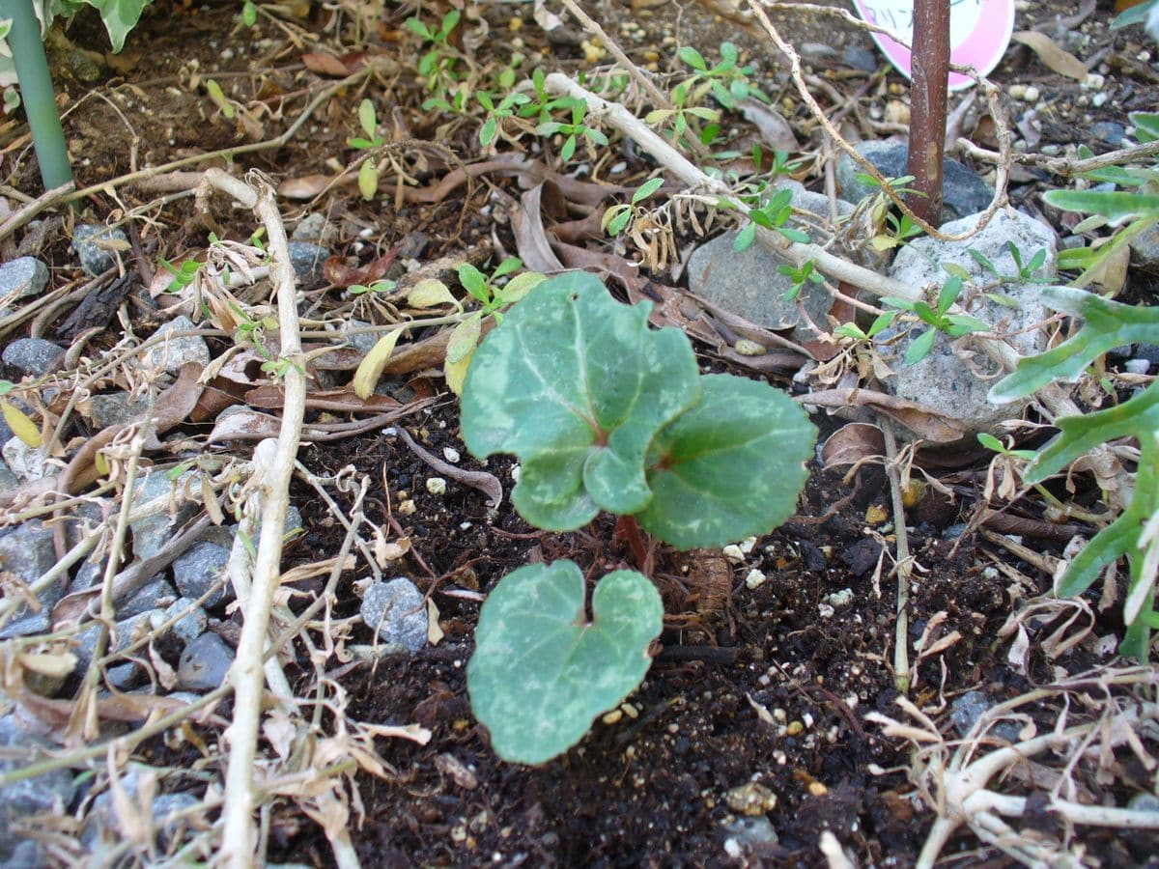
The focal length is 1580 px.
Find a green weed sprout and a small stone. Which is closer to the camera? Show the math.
Green weed sprout: pixel (620, 463), depth ≈ 31.3 cm
Small stone: pixel (396, 613), depth ≈ 35.8 cm
Compare the depths: 31.3 < 35.8
Closer to the camera: green weed sprout
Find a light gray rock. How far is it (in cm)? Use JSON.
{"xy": [941, 363], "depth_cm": 39.7}
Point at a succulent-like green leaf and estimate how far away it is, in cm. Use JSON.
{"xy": [575, 400], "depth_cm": 32.7}
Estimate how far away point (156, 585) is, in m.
0.372
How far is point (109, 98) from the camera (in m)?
0.489
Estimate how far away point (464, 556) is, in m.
0.374
